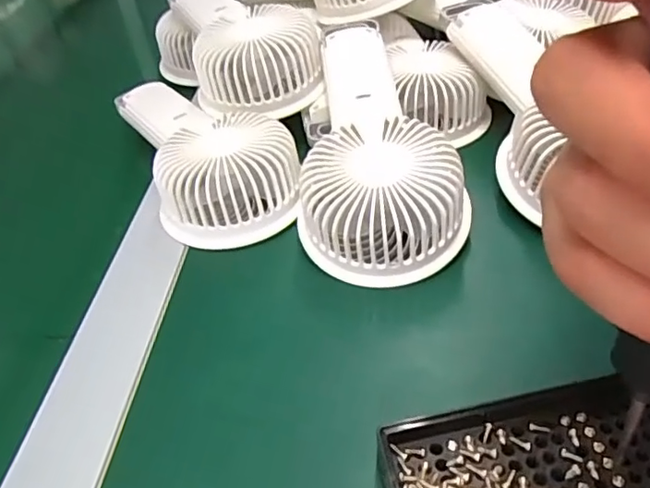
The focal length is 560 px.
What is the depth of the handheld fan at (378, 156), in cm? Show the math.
Endpoints: (371, 22), (371, 288)
Actual size: about 14.5 cm
Apparent size = 288 - 22 = 266 px
Distance = focal length * actual size / apparent size = 560 * 14.5 / 266 = 30.5 cm
